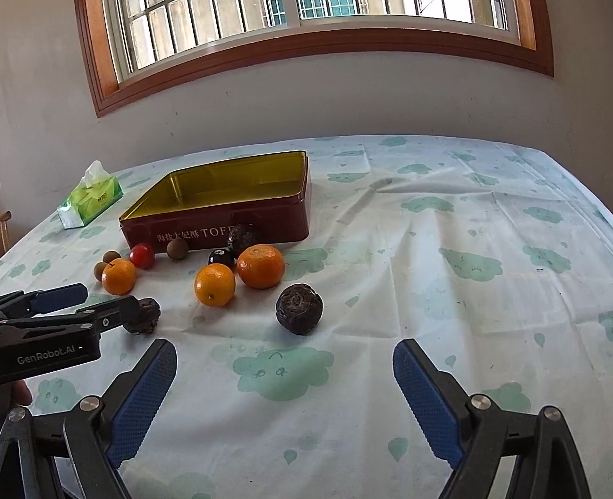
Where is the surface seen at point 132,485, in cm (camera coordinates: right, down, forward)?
(-10.3, 14.4, 10.9)

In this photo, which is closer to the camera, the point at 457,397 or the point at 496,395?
the point at 457,397

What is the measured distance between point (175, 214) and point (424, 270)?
0.261m

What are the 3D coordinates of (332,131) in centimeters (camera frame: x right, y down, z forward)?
(7.5, -32.9, 76.6)

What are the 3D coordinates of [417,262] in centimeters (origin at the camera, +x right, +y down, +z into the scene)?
(10.3, 1.1, 25.5)

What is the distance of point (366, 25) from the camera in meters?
0.639

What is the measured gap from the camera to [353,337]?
197 millimetres

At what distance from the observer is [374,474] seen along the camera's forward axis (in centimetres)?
11.8

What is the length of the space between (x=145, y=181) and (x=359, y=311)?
62.0cm

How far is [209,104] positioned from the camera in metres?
0.770

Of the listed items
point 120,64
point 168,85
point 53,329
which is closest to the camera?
point 53,329

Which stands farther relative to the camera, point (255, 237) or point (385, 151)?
point (385, 151)

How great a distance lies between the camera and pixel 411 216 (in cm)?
32.8

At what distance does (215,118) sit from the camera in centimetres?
79.3

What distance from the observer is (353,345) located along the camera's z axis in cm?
19.1

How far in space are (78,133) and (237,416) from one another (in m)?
1.305

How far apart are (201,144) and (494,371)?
93.3cm

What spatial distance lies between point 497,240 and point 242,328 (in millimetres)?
277

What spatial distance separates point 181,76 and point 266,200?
728mm

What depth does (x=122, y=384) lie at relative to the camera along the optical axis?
7.1 cm

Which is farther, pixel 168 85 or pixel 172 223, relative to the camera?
pixel 168 85

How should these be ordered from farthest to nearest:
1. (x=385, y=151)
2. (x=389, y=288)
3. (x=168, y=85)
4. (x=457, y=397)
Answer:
(x=168, y=85), (x=385, y=151), (x=389, y=288), (x=457, y=397)

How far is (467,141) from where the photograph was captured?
0.590 meters
